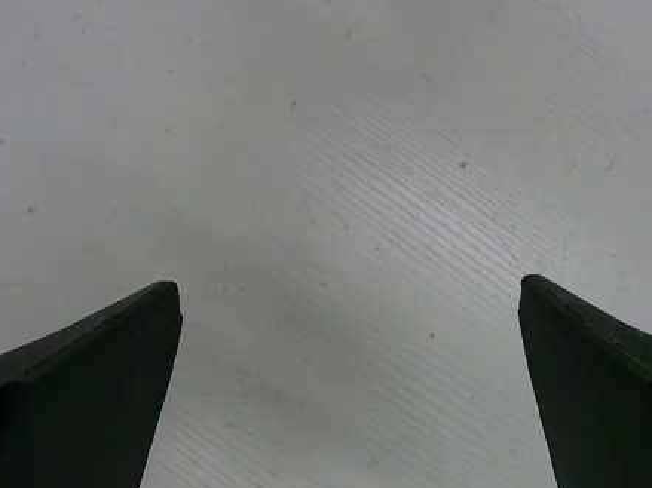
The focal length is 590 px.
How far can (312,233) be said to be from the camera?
28.1 centimetres

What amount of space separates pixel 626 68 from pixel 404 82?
11.4 centimetres

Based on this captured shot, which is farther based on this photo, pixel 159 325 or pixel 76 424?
pixel 159 325

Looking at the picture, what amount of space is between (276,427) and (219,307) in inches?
2.45

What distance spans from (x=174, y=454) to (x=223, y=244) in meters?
0.10

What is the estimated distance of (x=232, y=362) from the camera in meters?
0.28

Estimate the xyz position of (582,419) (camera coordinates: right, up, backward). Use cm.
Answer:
(4.6, -3.2, -10.3)

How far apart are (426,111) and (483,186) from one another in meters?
0.05

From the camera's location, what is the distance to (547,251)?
281 mm

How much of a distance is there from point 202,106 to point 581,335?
22.3 centimetres

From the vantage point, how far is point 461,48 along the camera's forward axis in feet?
0.93

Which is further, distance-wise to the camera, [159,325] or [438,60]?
[438,60]

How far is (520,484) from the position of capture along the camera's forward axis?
280 mm

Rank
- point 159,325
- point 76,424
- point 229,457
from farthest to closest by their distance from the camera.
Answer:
point 229,457 > point 159,325 > point 76,424

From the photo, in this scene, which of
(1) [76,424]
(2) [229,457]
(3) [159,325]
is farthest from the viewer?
(2) [229,457]

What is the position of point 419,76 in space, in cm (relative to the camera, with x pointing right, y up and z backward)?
(4.6, 8.2, -28.2)

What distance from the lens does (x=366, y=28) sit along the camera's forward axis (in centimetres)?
28.2

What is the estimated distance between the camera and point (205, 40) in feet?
0.93

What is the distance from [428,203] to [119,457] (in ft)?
0.64

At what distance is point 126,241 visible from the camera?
28.1 centimetres

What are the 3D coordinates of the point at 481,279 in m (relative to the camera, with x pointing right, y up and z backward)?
(0.076, -0.017, -0.281)

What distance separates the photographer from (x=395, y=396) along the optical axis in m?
0.28

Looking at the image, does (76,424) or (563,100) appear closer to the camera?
(76,424)
